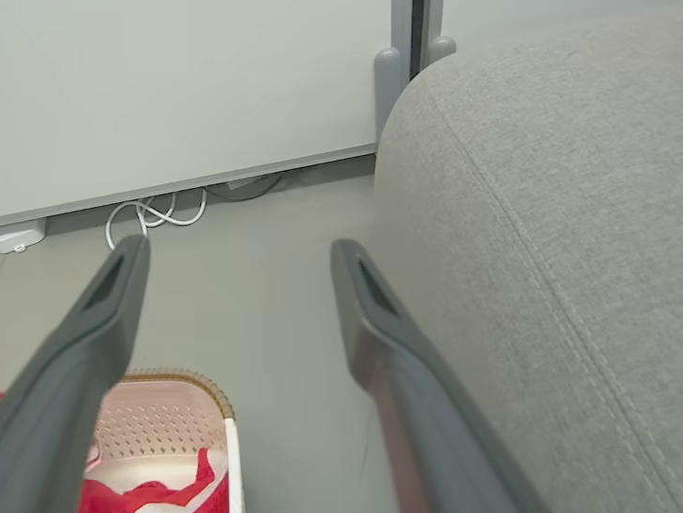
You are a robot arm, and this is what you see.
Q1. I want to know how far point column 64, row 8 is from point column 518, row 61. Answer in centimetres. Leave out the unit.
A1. 55.6

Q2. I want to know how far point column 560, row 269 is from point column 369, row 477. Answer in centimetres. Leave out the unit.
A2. 35.5

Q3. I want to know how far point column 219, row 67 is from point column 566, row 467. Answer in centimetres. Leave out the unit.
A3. 62.6

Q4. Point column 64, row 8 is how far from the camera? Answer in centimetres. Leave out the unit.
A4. 53.6

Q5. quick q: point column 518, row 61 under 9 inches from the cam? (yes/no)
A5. No

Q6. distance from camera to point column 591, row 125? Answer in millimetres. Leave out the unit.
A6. 307

